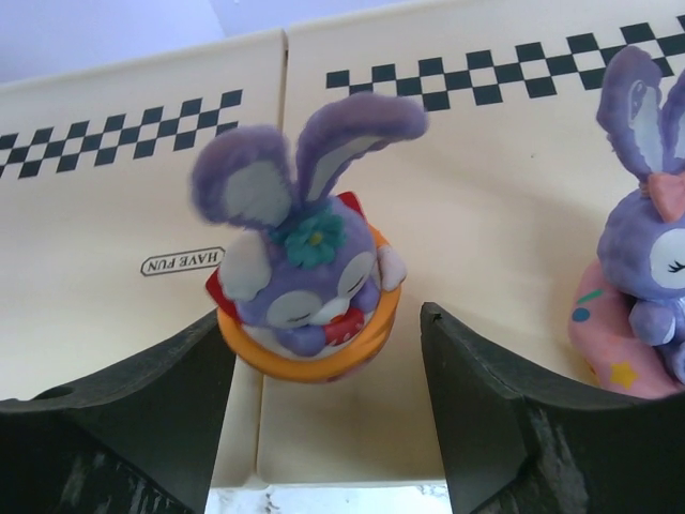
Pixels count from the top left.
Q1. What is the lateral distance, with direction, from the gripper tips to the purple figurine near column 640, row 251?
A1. right: 0.083 metres

